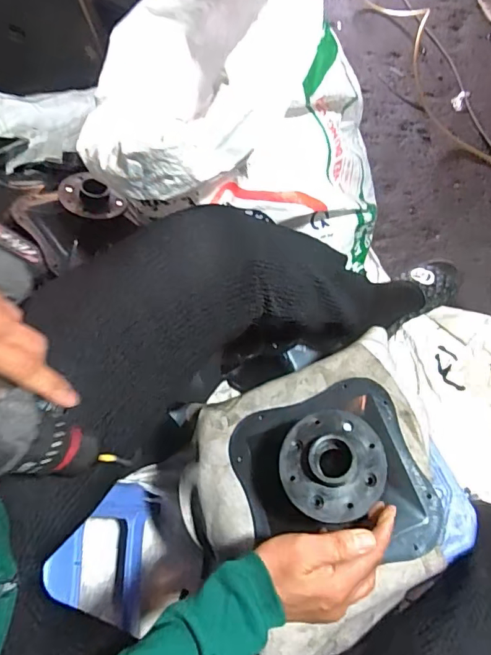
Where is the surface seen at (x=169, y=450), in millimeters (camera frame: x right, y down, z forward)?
(-117, 191, 774)

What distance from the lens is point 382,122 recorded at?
108.9 cm

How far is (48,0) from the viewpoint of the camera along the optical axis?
1.056 meters

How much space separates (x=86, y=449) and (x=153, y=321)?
0.123m

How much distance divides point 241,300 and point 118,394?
0.471 ft

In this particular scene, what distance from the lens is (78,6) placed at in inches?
42.12

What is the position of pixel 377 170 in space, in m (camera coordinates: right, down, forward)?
(0.314, -0.373, 1.007)

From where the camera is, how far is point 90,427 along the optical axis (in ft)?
1.411

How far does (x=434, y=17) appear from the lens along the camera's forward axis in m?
1.261

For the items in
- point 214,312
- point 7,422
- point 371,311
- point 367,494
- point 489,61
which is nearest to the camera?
point 7,422

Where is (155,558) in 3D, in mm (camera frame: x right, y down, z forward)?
(-120, 317, 702)

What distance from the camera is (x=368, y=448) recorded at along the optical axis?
0.428m

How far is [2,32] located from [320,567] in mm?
1362

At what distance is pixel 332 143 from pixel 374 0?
3.812ft

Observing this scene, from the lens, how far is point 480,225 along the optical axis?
0.895m

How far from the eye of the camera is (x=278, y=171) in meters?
0.594

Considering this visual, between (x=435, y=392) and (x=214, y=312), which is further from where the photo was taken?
(x=435, y=392)

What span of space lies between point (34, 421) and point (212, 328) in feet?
0.563

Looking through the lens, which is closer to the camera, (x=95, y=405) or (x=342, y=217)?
(x=95, y=405)

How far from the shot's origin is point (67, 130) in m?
1.238

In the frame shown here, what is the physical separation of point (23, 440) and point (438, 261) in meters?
0.753

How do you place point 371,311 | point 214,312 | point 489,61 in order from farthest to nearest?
point 489,61, point 371,311, point 214,312

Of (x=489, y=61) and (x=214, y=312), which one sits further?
(x=489, y=61)
